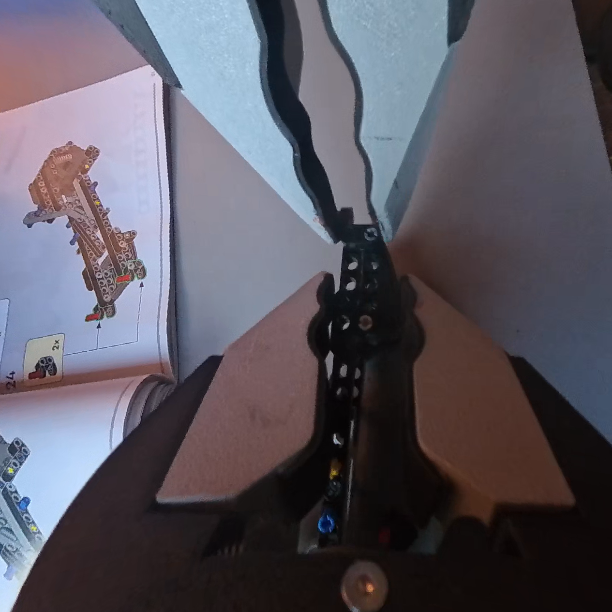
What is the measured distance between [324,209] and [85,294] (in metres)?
0.17

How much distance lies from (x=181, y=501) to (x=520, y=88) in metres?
0.23

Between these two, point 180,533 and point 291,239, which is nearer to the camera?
point 180,533

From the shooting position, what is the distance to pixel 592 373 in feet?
0.49

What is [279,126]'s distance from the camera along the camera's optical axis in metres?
0.10

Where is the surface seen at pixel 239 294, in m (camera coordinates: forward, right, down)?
(0.214, -0.033, -0.005)

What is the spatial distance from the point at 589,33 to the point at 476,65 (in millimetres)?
1081

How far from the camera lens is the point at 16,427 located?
0.20 m

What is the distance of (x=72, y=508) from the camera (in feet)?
0.23

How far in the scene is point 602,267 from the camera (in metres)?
0.16

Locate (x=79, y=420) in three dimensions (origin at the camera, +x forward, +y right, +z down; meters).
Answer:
(0.187, -0.096, 0.050)

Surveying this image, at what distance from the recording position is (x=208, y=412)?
0.08 m

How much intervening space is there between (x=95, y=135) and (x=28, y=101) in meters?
0.07

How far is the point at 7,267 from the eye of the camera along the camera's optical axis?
26.7 centimetres

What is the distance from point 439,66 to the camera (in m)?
0.08

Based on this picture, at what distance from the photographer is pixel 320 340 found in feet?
0.35

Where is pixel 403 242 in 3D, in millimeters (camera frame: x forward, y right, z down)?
(190, 50, -31)

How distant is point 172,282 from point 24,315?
0.304ft

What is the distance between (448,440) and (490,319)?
0.381ft
